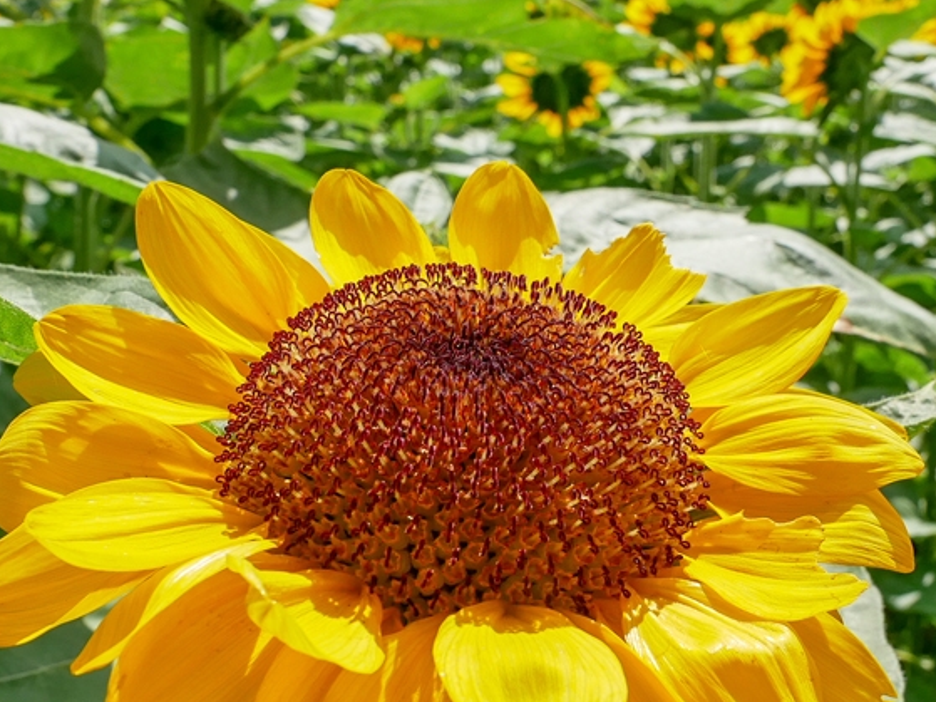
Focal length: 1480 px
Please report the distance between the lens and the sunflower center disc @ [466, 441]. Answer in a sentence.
The camera is 274 mm from the sunflower center disc @ [466, 441].
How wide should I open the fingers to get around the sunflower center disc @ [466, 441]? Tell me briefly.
roughly 88 mm
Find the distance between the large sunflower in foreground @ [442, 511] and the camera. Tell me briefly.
265 mm.
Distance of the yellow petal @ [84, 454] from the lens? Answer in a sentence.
It's about 267 mm away.
